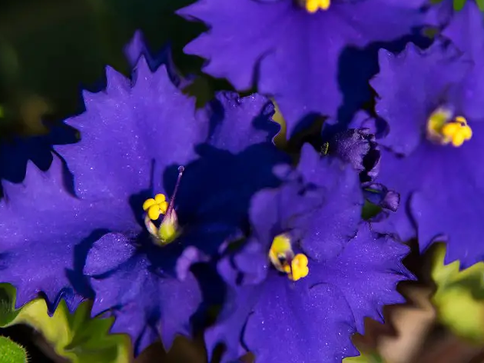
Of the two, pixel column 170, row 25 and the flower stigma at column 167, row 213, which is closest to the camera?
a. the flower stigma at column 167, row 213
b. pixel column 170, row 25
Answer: a
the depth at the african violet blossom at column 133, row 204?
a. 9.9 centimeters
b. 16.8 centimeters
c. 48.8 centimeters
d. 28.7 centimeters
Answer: b
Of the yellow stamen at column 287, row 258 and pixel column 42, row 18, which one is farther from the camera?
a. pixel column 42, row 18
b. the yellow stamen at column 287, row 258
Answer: a
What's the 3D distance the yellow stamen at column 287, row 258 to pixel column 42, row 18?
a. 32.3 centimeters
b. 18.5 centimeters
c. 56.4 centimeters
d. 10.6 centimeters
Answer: d
